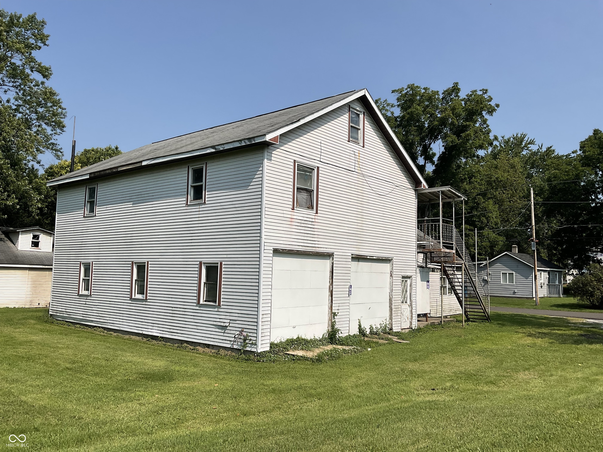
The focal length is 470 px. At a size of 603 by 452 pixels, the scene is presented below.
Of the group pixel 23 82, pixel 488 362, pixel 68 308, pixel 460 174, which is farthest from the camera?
pixel 460 174

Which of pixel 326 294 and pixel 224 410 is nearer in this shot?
pixel 224 410

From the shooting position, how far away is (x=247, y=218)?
13.3m

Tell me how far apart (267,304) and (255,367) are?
1887 millimetres

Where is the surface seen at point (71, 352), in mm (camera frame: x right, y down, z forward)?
(-6142, 3374, 12453)

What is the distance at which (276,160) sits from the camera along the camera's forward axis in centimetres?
1352

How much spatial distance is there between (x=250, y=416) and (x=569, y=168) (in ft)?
166

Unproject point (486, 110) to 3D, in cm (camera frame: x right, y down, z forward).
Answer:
(1587, -994, 4000)

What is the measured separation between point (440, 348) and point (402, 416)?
806cm

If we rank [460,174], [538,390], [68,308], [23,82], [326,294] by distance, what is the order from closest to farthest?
[538,390] < [326,294] < [68,308] < [23,82] < [460,174]

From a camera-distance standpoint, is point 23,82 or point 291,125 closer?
point 291,125

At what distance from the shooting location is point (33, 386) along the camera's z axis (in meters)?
8.76

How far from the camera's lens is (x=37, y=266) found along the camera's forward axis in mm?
28672

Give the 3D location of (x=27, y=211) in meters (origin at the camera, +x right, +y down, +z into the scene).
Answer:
(-23.85, -1.26, 40.59)

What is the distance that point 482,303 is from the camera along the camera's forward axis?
2188 centimetres

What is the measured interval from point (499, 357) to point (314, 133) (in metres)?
8.67

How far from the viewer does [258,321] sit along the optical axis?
41.3 feet

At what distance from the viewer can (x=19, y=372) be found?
386 inches

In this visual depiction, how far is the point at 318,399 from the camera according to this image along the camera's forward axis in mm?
8664

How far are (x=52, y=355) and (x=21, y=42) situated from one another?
1260 inches

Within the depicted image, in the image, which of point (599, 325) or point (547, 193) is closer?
point (599, 325)

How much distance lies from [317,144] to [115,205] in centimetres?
803

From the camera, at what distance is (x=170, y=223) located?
1531 centimetres
